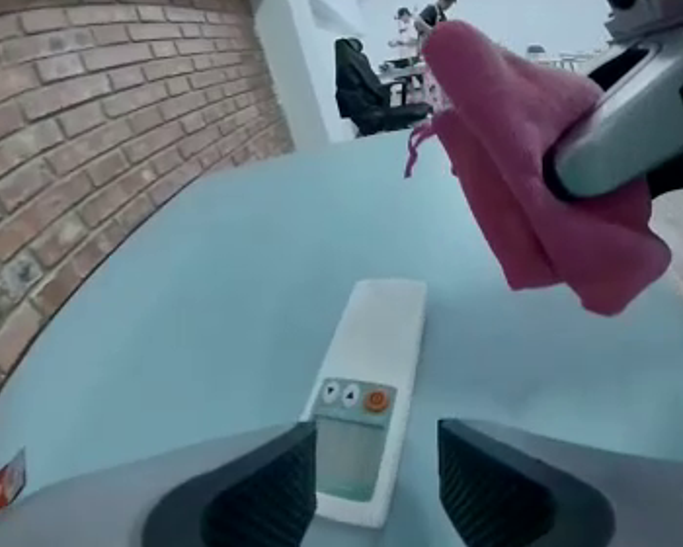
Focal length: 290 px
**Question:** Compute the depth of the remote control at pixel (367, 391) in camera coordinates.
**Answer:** 15.0 cm

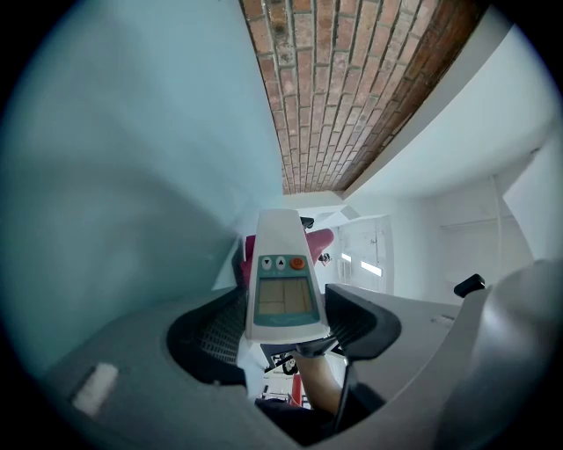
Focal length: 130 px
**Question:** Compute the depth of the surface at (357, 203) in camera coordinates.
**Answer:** 149.2 cm

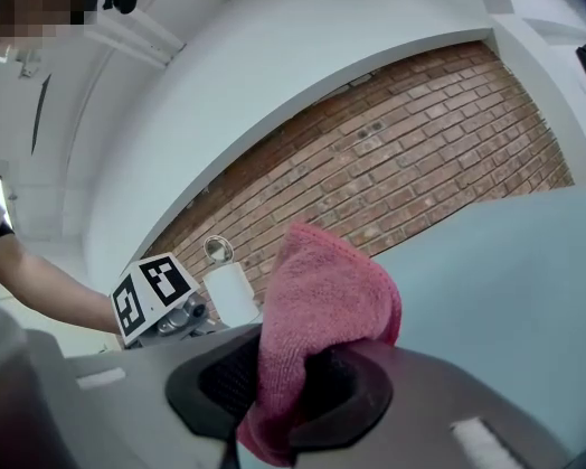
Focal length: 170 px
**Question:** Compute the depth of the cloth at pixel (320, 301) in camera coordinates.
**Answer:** 8.3 cm

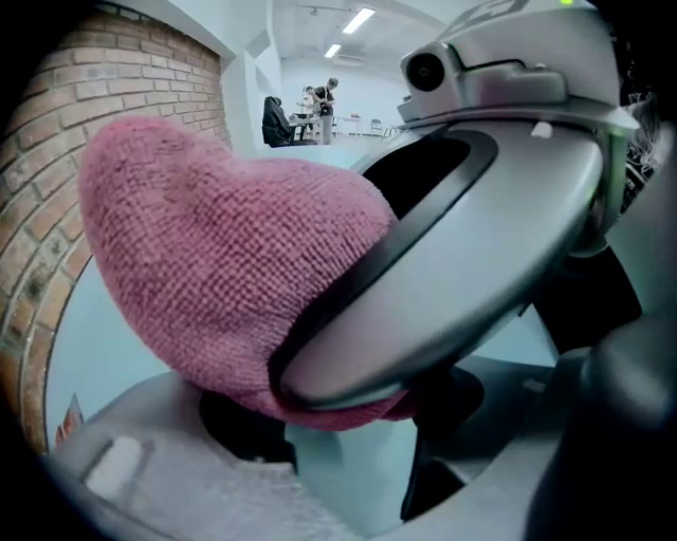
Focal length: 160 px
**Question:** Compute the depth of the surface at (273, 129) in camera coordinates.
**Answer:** 151.2 cm

